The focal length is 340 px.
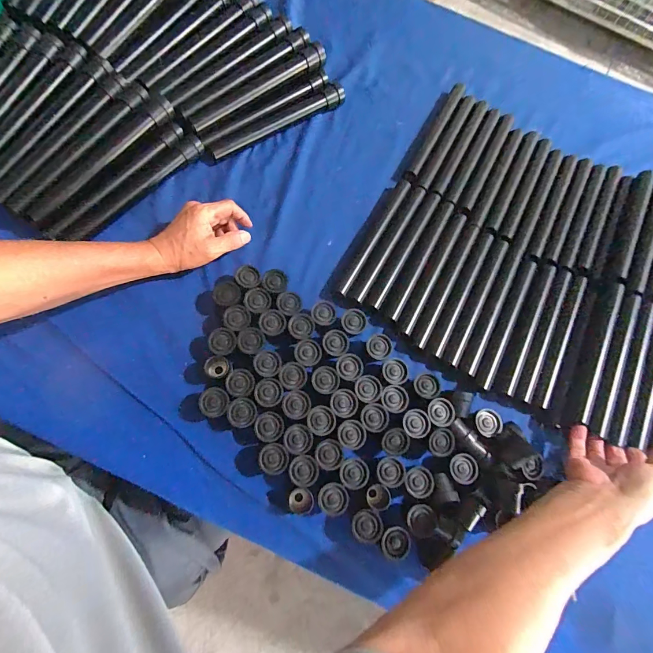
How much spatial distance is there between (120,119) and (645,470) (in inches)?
29.79

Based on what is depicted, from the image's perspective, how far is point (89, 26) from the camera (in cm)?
48.7

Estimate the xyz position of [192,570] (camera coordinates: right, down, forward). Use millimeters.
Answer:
(-194, 348, 467)

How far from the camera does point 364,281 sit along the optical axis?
1.634ft

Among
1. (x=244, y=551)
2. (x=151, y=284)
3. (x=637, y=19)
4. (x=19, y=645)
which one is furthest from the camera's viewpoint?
(x=637, y=19)

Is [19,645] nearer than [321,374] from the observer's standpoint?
Yes

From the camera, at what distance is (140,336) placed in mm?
447

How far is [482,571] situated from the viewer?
0.297 m

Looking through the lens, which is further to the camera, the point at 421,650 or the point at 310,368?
the point at 310,368

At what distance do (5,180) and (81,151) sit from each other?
0.101 metres

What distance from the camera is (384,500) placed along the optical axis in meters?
0.424

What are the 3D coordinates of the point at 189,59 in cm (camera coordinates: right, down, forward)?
(-21.2, -40.4, 52.3)

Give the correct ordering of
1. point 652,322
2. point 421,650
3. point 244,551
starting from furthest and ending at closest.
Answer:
point 244,551 → point 652,322 → point 421,650

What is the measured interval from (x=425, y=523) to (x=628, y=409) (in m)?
0.310

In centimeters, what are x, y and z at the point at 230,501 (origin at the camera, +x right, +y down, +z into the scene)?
(-11.9, 21.3, 40.5)

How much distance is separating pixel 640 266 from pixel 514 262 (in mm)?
175

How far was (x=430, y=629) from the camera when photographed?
10.32 inches

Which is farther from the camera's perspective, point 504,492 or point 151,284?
point 151,284

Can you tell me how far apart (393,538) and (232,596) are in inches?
32.94

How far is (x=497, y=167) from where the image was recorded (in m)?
0.588

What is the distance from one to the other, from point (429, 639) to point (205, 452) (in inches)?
11.41

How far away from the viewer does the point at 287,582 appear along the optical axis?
94.6cm

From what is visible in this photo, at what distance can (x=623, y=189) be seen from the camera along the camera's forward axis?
1.951 feet
